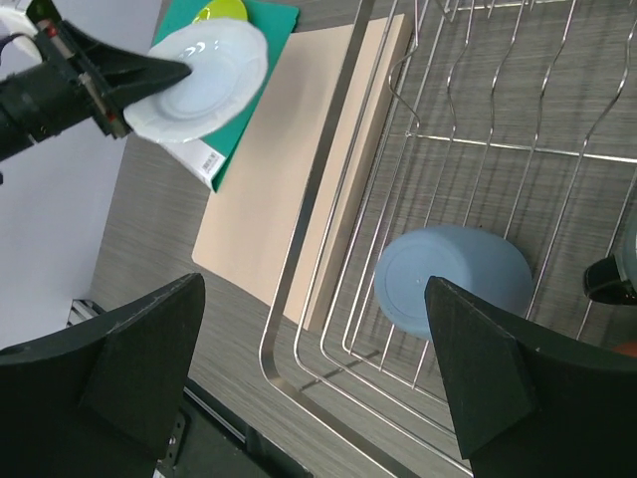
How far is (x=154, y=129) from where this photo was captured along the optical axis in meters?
0.352

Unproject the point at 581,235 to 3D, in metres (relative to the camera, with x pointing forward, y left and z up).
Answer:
(0.266, -0.180, 0.002)

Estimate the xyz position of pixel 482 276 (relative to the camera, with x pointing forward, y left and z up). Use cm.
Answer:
(19.4, -8.1, -1.9)

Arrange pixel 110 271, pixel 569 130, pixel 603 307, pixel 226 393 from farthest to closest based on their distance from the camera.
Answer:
pixel 110 271 → pixel 226 393 → pixel 569 130 → pixel 603 307

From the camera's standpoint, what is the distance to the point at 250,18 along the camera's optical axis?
515 millimetres

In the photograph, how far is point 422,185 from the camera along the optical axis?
34.2 centimetres

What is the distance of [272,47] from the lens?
481 mm

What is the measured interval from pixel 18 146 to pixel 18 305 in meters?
0.441

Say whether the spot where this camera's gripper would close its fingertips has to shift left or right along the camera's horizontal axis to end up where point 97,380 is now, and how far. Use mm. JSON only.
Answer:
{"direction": "left", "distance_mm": 42}

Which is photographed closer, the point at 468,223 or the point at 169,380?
the point at 169,380

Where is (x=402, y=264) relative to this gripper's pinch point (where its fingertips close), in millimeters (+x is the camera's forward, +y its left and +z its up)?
(54, -46, 5)

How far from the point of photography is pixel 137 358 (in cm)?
9.6

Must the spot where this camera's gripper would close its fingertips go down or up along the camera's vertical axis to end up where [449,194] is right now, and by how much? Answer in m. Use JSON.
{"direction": "up", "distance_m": 0.055}

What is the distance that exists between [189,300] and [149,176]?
560mm

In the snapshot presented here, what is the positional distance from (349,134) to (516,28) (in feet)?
0.528

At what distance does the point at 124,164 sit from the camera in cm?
68.7

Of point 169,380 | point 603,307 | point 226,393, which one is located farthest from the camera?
point 226,393

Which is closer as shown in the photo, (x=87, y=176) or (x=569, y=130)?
(x=569, y=130)

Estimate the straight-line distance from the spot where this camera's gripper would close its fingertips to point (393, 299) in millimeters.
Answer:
71

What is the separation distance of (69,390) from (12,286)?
742 millimetres

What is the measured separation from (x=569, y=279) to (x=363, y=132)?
207mm

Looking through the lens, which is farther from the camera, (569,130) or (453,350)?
(569,130)

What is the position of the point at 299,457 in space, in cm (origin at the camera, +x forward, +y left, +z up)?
(37.8, 2.0, -21.4)

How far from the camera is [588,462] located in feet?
0.208

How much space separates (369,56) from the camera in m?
0.376

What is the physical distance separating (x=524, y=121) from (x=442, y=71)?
9.0 centimetres

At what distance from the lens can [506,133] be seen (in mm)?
305
